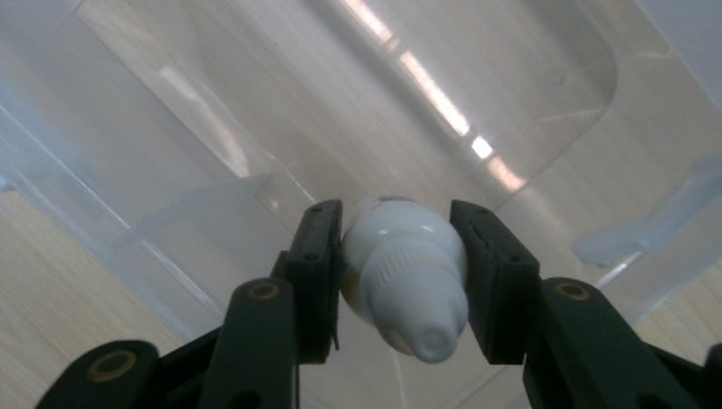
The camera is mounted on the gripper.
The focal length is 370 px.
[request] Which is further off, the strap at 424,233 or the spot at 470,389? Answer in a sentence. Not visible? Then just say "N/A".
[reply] N/A
[request] From where the camera is, is the spot at 300,290 the more distant one compared to the spot at 349,179?
[reply] no
[request] Is it more than 10 cm from the camera to the small white bottle at 404,283? Not visible? Then just say "N/A".
[reply] no
